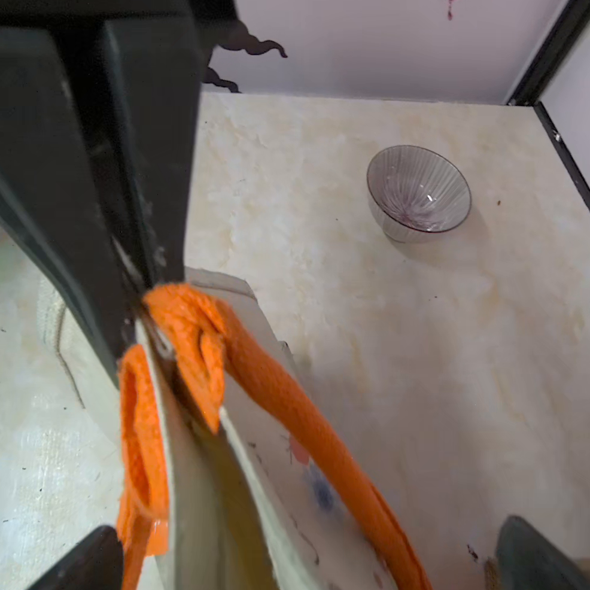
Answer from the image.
By how much should the gripper move forward to bring its tips level with the bowl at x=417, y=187? Answer in a sentence.
=> Only counting the approach direction, the bowl is forward of the fingertip plane by 418 millimetres.
Does the end effector need a leftward or rightward shift to align with the bowl? Answer in a sentence.
=> With respect to the fingers, the bowl is located on the right.
